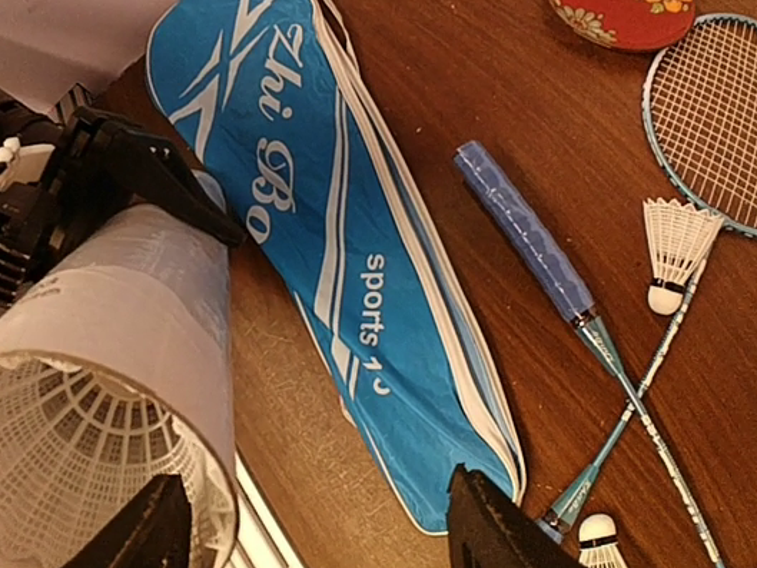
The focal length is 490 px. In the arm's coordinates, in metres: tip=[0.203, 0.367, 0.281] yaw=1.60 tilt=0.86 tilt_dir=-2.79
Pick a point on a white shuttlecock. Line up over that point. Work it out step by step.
White shuttlecock: pixel (683, 232)
Spot straight below the gripper: (443, 446)
Gap right in the picture ~ 0.185 m
Gap up in the picture ~ 0.117 m
Picture right, in the arm's axes = (cos(yaw), sin(yaw)) = (cos(1.60), sin(1.60)) = (-0.029, 1.000)
Picture up, in the arm's axes = (-sin(yaw), cos(yaw)) = (-1.000, -0.029)
Move = gap right * picture right + gap up * picture up = 0.185 * (-0.029, 1.000) + 0.117 * (-1.000, -0.029) = (-0.122, 0.182) m
Goal = tip + move = (0.203, 0.367) + (-0.122, 0.182) = (0.081, 0.549) m
Distance to move = sqrt((-0.122)**2 + 0.182**2) = 0.219 m
Lined up before the move (within 0.02 m)? 0.219 >= 0.02, so no
